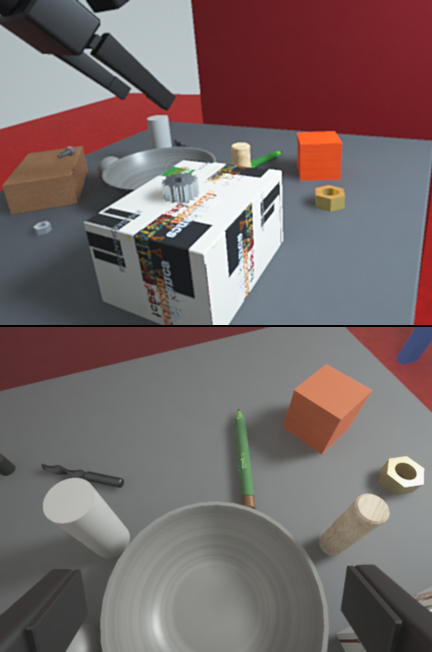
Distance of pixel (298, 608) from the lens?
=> Depth: 202 millimetres.
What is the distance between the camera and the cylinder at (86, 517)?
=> The cylinder at (86, 517) sits about 178 millimetres away.
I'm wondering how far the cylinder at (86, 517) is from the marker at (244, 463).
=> Around 156 millimetres, point to point.
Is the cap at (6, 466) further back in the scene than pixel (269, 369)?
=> No.
